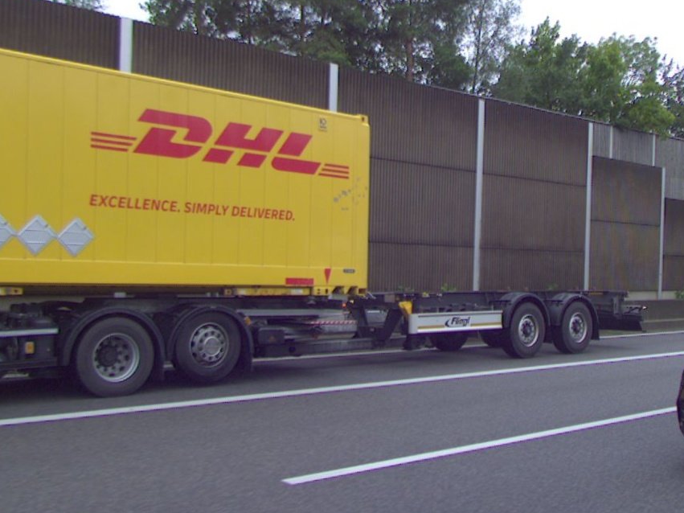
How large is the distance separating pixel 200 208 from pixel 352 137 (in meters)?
2.83

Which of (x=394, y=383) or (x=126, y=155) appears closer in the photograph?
(x=126, y=155)

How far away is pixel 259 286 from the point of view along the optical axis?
12277 mm

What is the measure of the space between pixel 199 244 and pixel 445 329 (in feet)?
16.3

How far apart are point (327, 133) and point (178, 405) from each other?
4.77 meters

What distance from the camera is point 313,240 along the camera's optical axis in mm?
12010

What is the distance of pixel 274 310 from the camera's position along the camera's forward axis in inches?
478

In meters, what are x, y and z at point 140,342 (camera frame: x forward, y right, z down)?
(10.67, -2.63, 1.10)

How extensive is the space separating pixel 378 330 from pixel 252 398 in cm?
521

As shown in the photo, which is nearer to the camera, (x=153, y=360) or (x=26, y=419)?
(x=26, y=419)

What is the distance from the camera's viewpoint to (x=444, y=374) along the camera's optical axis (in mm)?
12265

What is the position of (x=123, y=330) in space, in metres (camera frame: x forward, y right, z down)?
(10.32, -2.76, 0.89)

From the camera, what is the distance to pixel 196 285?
1167 centimetres

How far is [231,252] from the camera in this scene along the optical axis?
11.2 metres

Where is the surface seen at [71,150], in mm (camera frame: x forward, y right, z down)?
(9852, -3227, -1216)

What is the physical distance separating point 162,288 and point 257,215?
65.4 inches

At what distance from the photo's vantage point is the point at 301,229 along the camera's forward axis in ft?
38.9

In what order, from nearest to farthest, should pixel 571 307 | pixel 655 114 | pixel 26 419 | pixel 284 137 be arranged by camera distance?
1. pixel 26 419
2. pixel 284 137
3. pixel 571 307
4. pixel 655 114

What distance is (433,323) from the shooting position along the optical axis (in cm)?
1359

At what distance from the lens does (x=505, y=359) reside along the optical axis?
14367mm

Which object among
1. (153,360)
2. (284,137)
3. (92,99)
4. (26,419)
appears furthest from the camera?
(284,137)

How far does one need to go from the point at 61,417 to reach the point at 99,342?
3.71ft

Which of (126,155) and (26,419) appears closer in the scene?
(26,419)
